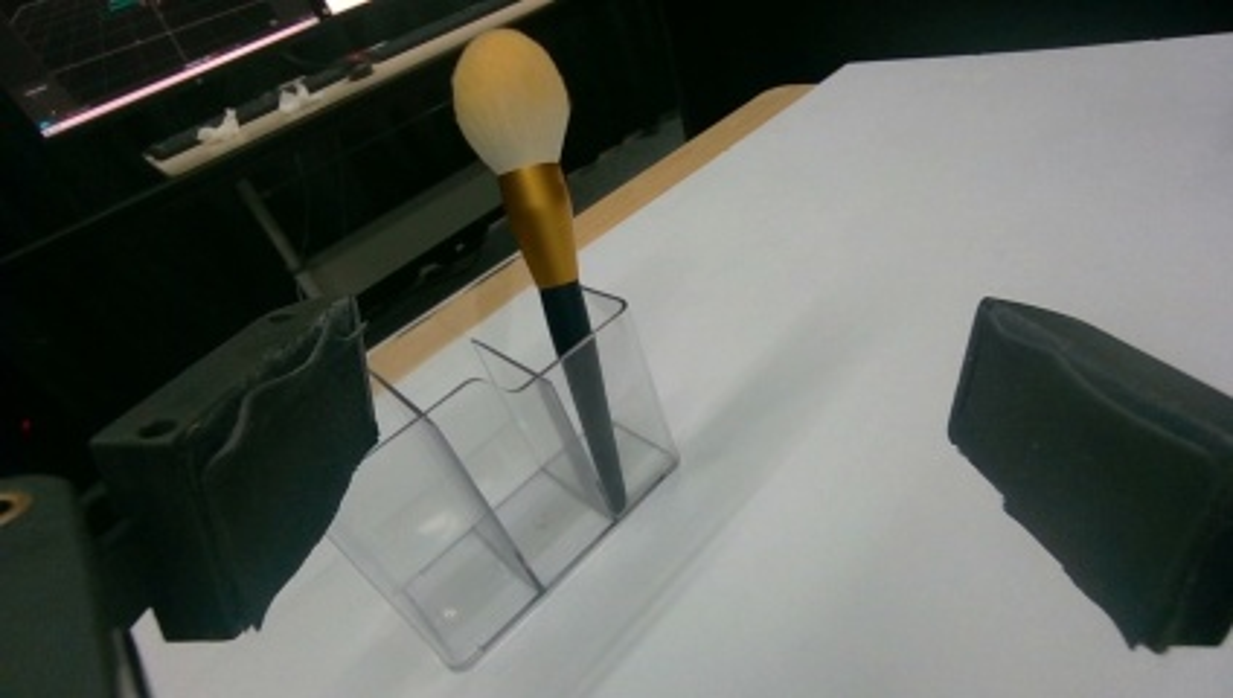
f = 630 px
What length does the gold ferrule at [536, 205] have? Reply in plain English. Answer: 4.5 centimeters.
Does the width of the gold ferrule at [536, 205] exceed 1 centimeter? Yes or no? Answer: Yes
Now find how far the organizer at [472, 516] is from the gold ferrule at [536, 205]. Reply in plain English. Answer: Roughly 11.4 centimeters.
